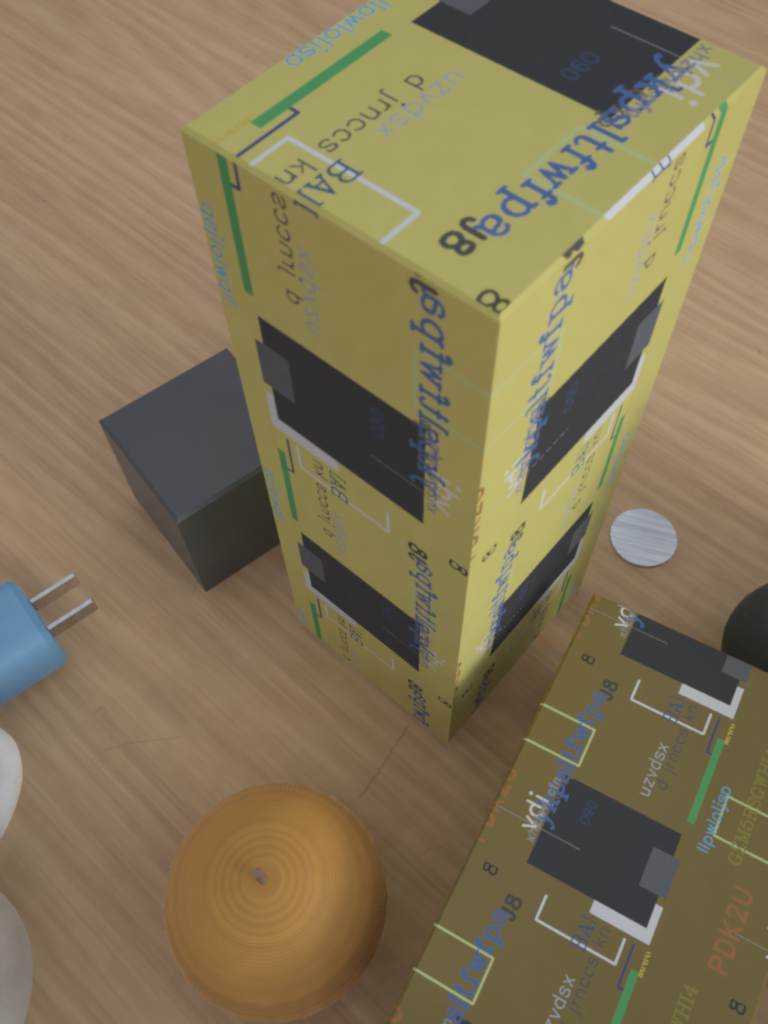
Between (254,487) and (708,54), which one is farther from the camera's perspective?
(254,487)

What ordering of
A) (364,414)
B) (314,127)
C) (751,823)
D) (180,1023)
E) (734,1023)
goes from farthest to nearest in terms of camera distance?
(180,1023) → (751,823) → (734,1023) → (364,414) → (314,127)

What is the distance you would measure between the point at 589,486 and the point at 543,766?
0.243 feet

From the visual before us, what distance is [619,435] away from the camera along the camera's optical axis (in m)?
0.24

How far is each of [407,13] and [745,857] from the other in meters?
0.20

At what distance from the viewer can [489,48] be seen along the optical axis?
16.5 centimetres

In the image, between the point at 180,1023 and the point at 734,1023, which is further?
the point at 180,1023

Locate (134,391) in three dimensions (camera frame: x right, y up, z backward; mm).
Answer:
(-104, 50, -386)

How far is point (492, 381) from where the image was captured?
0.14m

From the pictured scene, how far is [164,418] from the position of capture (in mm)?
314

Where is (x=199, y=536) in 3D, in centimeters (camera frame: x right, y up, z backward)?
(-6.1, -0.8, -30.7)

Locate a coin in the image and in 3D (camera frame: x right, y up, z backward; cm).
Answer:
(643, 538), at (9.6, -1.0, -34.2)

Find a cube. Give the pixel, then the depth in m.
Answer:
(198,468), 0.303 m

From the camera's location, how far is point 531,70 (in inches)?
6.36

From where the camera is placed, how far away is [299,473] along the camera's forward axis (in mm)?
229

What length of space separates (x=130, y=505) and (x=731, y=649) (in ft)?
0.73

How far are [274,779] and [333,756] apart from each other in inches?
0.80

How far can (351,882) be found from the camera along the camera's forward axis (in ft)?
0.79

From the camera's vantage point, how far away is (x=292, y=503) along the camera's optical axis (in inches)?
9.76
